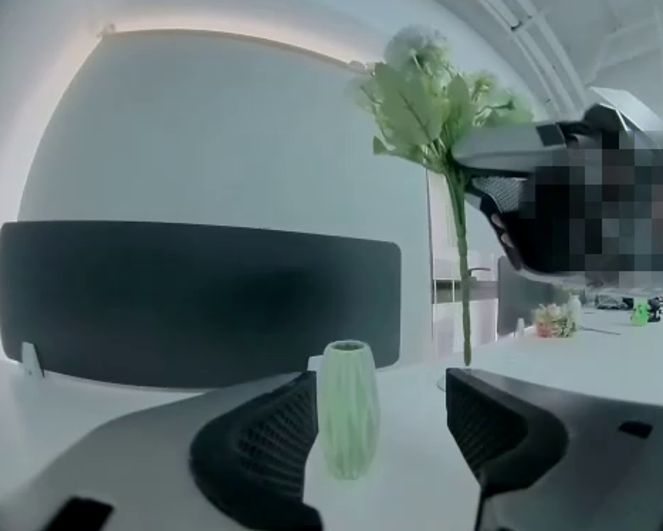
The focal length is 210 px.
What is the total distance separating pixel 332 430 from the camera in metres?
0.145

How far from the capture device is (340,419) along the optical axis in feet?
0.475

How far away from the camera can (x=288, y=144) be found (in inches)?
20.45

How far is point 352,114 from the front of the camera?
1.928ft

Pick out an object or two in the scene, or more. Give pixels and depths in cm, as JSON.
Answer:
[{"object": "vase", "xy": [348, 408], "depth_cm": 14.8}]

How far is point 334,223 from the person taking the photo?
0.539 m

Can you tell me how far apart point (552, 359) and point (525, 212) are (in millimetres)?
441

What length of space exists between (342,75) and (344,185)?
0.423 m

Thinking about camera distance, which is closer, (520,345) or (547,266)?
(547,266)

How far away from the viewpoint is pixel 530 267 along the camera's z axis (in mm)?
114

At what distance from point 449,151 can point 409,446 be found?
0.893 feet

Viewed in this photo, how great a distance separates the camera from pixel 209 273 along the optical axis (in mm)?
296

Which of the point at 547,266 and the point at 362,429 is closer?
the point at 547,266

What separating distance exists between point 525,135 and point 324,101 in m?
0.645

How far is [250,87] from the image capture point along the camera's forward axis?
497 millimetres

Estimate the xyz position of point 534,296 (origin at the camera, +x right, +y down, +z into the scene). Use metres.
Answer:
(0.662, 0.102, 0.507)

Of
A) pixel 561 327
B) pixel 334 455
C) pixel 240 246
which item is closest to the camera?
pixel 334 455

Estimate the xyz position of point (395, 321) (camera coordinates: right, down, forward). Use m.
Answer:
(0.114, 0.103, 0.370)
